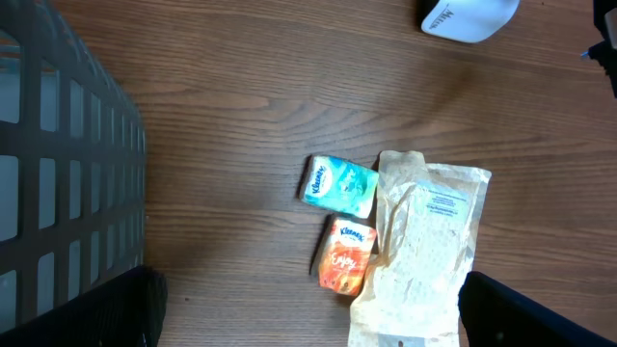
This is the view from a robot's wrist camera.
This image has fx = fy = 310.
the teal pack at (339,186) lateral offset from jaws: 31 millimeters right
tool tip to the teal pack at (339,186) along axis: 218 millimeters
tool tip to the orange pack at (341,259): 245 millimeters
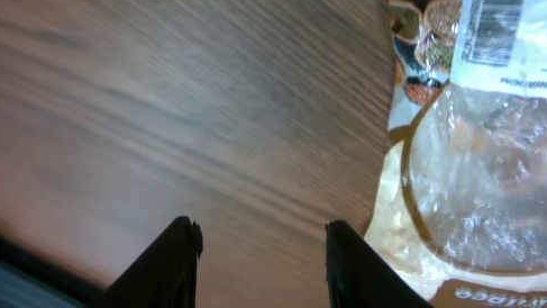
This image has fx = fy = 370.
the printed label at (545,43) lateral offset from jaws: 88 millimeters right
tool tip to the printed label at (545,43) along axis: 43 millimeters
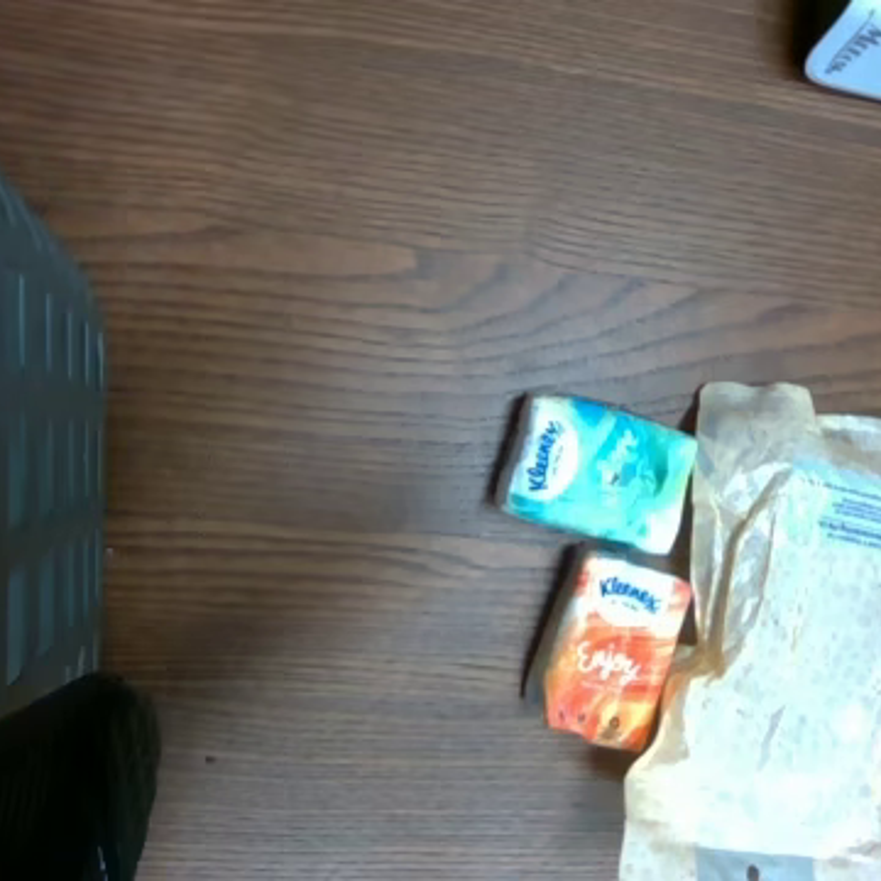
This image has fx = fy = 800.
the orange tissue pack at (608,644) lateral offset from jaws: 35 millimeters right
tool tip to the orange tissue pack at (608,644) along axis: 190 millimeters
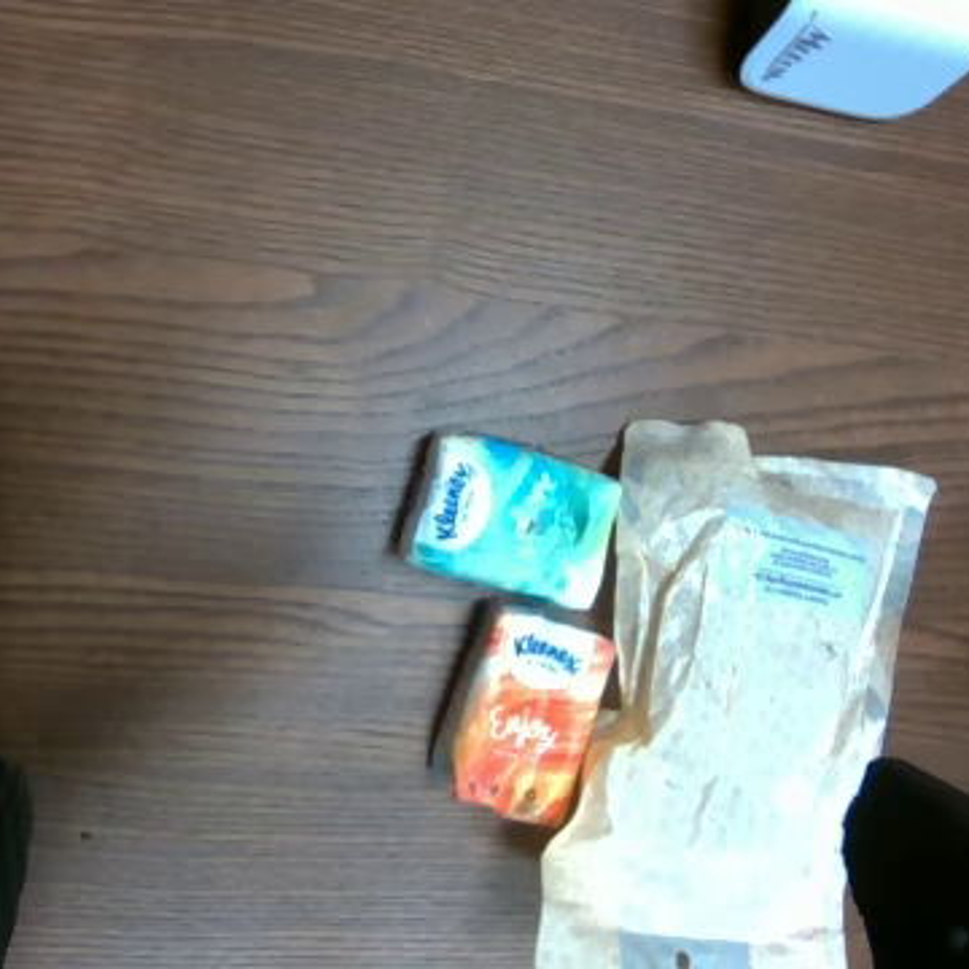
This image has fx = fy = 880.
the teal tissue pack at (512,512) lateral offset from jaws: 31 millimeters right
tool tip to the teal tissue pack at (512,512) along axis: 219 millimeters
